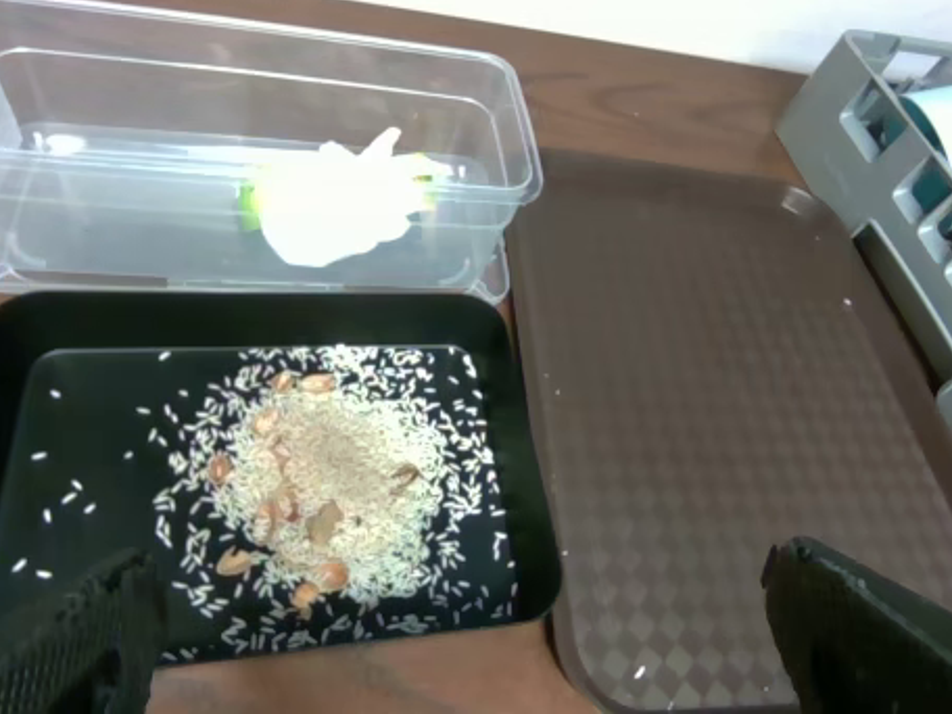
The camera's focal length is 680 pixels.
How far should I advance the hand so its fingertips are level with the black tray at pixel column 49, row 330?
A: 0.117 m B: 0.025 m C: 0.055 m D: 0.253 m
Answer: D: 0.253 m
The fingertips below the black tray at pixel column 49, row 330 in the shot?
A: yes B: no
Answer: A: yes
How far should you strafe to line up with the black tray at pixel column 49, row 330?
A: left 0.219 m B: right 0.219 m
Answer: A: left 0.219 m
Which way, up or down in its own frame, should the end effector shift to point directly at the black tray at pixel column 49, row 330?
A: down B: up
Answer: A: down
